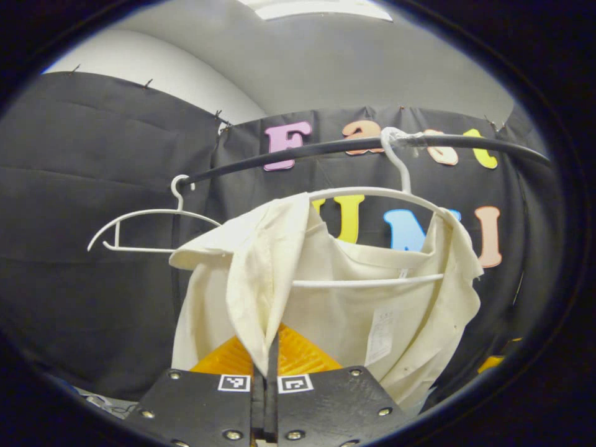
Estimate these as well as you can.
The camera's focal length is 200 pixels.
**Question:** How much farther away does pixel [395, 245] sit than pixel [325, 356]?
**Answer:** ~668 millimetres.

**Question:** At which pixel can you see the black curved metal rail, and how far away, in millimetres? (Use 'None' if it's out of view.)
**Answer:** [302, 152], 272 millimetres

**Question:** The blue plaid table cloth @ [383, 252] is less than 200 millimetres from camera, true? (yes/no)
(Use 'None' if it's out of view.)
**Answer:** None

